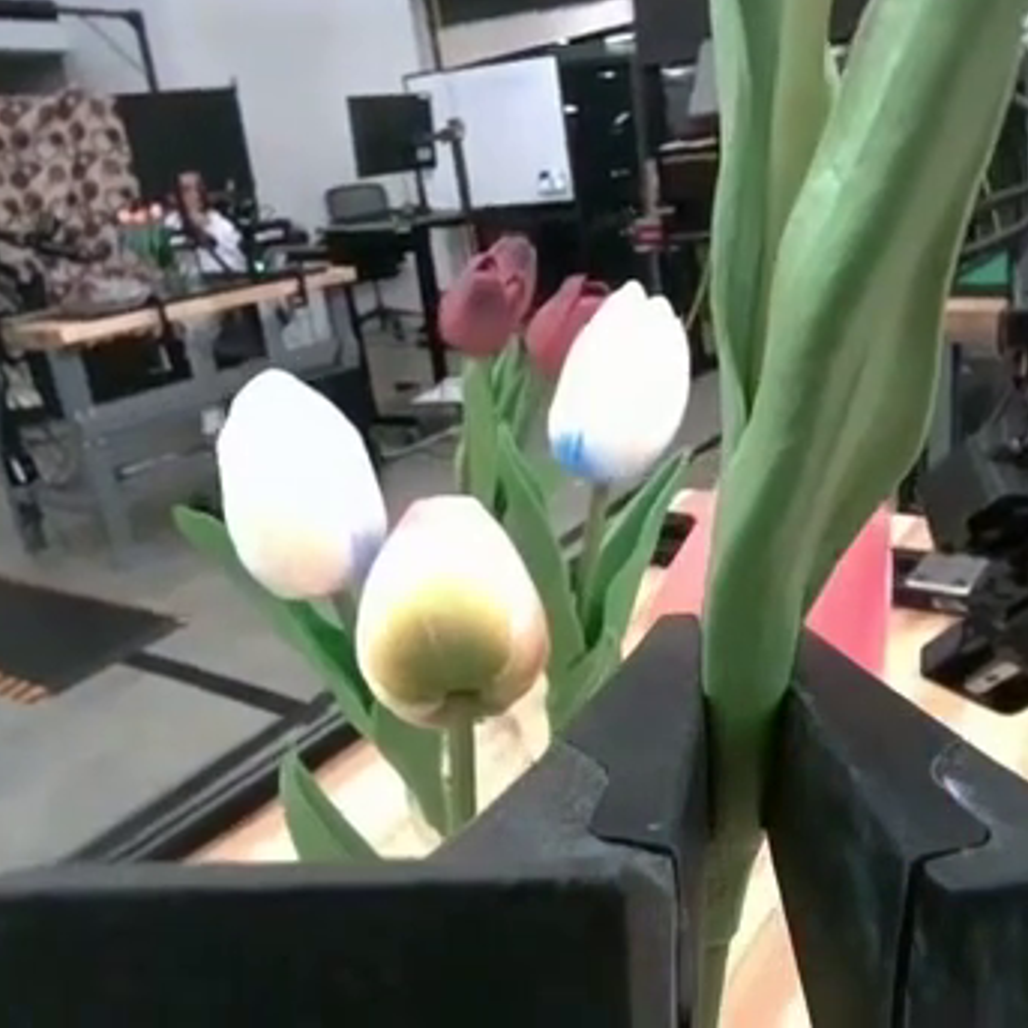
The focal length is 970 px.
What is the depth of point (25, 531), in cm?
370.4
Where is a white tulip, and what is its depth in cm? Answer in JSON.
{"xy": [304, 502], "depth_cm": 19.6}
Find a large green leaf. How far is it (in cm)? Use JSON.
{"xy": [310, 627], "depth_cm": 22.7}
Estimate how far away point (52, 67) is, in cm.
401.5
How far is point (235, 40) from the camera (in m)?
4.787
